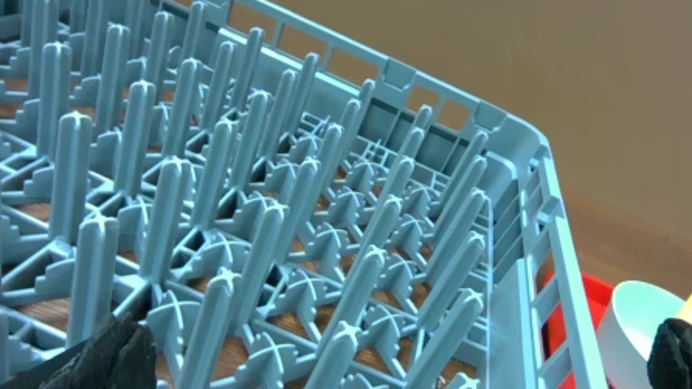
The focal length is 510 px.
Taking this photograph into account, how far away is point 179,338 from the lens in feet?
0.853

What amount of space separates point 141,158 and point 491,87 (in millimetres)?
408

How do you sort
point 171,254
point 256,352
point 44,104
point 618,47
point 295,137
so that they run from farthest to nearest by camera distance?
point 618,47 → point 295,137 → point 44,104 → point 171,254 → point 256,352

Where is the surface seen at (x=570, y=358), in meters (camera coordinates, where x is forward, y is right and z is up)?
(0.241, 0.111, -0.081)

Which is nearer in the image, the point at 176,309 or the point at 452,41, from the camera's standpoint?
the point at 176,309

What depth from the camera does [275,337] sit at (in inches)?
11.25

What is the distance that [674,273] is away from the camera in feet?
1.743

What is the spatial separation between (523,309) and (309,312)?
131 mm

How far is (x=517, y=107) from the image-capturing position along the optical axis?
1.931 feet

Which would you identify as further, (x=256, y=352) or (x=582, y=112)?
(x=582, y=112)

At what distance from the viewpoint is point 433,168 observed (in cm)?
50.1

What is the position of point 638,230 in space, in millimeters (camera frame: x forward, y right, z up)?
(591, 364, -45)

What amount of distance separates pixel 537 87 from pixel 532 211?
0.250 meters

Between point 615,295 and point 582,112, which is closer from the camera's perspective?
point 615,295

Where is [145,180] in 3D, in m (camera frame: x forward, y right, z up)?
(0.356, -0.134, 0.010)

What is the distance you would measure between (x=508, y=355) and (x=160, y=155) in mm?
271

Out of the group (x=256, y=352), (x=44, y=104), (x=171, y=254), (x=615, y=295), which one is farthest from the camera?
(x=615, y=295)

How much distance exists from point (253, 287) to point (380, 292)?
10.2cm

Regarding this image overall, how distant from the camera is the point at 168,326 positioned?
0.854ft

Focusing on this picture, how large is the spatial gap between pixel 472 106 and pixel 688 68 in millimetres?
274

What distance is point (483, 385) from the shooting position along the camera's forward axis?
0.998 feet

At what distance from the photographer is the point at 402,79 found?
46.9 centimetres

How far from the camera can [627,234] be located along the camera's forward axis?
1.866 ft
